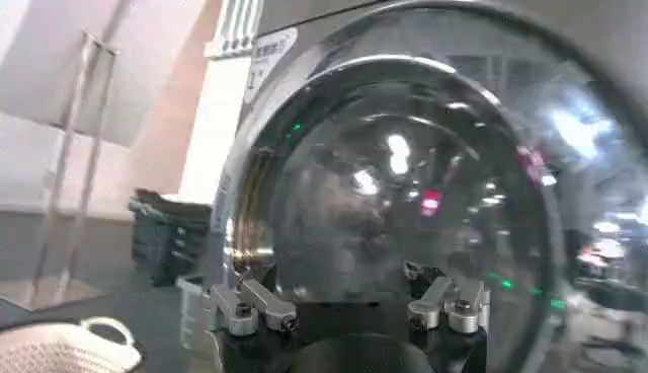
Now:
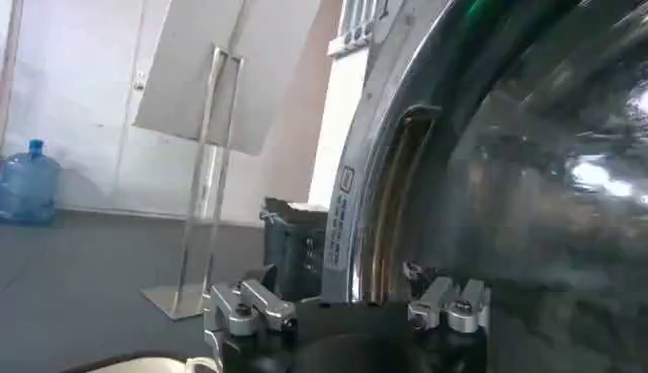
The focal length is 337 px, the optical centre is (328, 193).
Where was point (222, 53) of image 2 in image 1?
[95, 44]
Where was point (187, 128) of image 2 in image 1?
[50, 114]
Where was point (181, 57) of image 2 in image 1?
[48, 42]
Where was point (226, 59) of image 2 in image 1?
[100, 50]
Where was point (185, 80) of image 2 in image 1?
[52, 66]
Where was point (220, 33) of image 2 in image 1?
[94, 25]
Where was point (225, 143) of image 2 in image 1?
[95, 133]
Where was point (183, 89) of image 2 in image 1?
[49, 75]
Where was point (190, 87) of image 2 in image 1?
[57, 74]
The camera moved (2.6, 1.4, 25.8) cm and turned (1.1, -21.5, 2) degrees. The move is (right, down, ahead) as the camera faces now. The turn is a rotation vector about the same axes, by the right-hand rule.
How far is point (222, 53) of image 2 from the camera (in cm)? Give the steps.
In image 1: (95, 44)
Lens distortion: small
With the camera's turn undone = (95, 44) rotated by (-1.1, 21.5, -2) degrees = (246, 79)
Disparity in y = 79 - 53 = 26 px
Pixels from centre = 79 - 193 = -114 px
Depth = (focal length * move down - pixels from centre * move ahead) / disparity = (337 * 1.4 - (-114) * 25.8) / 26 = (471.8 - (-2941.2)) / 26 = 3413 / 26 = 131.3 cm
